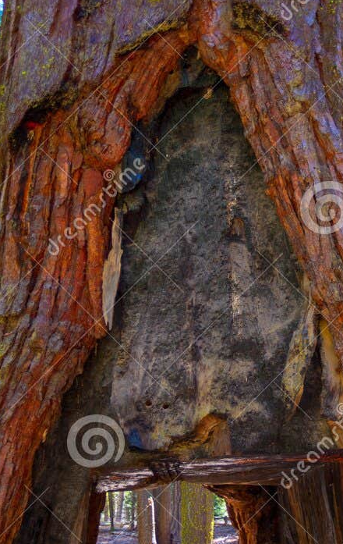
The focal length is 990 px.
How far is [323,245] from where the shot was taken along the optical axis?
677 cm

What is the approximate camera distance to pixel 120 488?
8884mm

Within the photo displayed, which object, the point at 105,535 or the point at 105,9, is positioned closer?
the point at 105,9

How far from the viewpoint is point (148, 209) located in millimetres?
7848

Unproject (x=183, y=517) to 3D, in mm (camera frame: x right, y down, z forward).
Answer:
(246, 5063, 20036)

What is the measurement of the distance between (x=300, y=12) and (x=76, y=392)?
3.27m

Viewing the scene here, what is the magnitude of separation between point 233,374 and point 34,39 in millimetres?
2984

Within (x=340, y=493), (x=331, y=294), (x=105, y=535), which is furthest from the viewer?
(x=105, y=535)

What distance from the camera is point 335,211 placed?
22.1 ft

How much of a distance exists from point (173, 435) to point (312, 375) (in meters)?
1.14

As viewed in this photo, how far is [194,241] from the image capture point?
7.74 m

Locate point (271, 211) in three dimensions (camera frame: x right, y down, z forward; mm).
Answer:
(772, -458, 7606)

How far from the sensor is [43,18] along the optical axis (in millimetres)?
7795

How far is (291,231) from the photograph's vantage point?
281 inches

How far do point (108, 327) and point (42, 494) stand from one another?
139cm

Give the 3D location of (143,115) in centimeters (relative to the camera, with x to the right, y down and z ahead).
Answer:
(-21, -119, 769)

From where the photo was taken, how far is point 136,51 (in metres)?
7.43

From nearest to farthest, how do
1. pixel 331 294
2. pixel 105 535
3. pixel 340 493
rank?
1. pixel 331 294
2. pixel 340 493
3. pixel 105 535

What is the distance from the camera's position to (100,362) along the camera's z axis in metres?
7.64

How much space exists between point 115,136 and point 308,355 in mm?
2172

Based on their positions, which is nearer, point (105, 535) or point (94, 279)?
point (94, 279)

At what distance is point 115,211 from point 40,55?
130 cm
